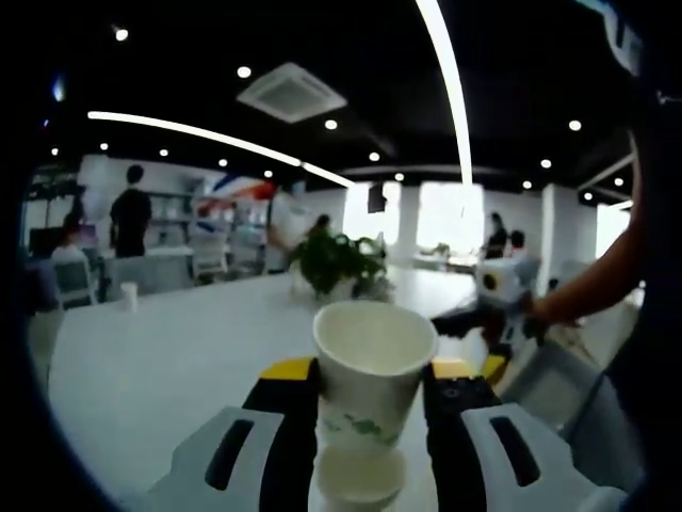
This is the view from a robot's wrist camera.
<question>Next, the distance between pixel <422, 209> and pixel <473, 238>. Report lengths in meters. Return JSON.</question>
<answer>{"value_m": 1.42}</answer>
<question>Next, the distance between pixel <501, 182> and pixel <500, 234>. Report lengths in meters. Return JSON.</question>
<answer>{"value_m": 2.30}</answer>
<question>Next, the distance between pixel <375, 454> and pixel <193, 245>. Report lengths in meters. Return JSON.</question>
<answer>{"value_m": 3.06}</answer>
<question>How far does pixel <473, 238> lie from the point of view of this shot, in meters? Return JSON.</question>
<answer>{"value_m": 4.75}</answer>
